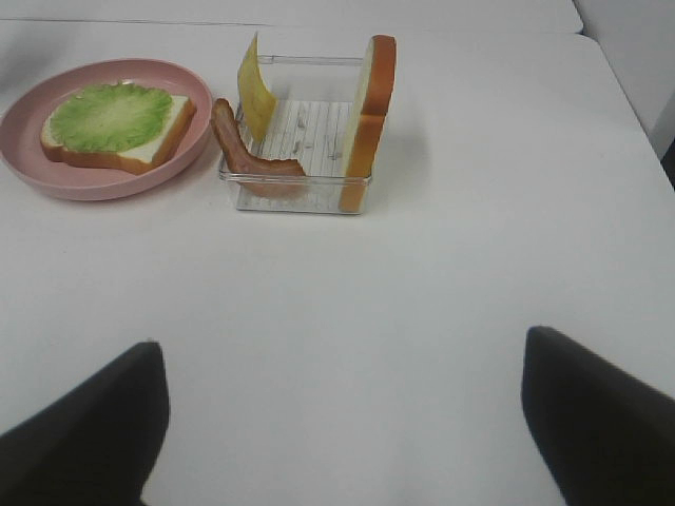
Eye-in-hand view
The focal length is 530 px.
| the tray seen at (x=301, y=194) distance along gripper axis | 339 mm |
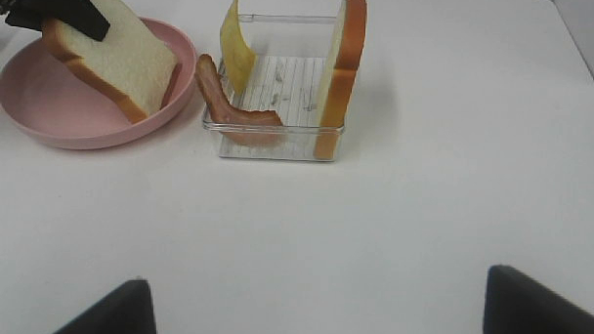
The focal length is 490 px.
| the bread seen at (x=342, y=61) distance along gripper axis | 295 mm |
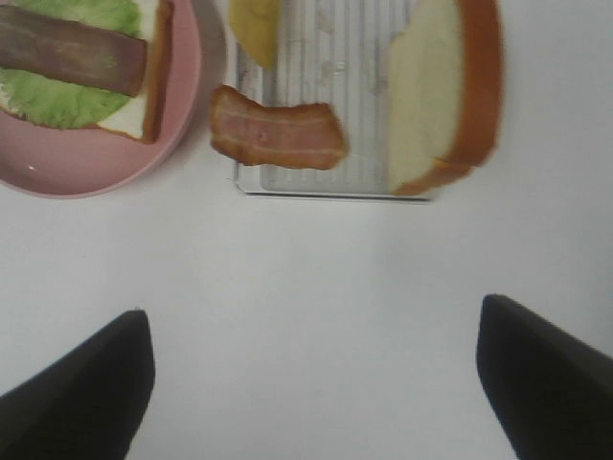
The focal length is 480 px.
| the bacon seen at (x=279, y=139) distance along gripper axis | 241 mm |
